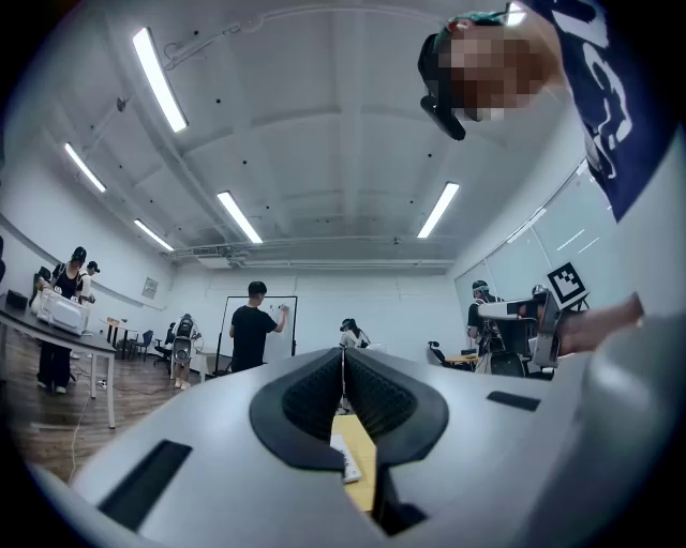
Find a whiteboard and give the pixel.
<281, 345>

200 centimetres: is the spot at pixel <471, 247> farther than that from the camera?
yes

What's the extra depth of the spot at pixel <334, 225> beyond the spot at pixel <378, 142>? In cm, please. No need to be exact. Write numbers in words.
one hundred seventy-nine centimetres

